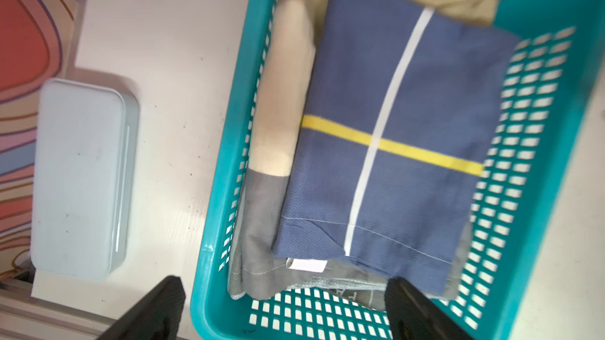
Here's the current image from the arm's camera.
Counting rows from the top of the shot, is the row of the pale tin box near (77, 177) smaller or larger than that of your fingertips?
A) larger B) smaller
B
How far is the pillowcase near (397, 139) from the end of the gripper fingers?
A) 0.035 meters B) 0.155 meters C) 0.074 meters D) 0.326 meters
B
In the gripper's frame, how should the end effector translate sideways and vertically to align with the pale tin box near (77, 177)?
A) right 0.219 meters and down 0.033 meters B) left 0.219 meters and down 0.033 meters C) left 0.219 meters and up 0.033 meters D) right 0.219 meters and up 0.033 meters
B
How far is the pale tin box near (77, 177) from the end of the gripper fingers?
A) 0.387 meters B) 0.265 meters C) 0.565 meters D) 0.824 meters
B
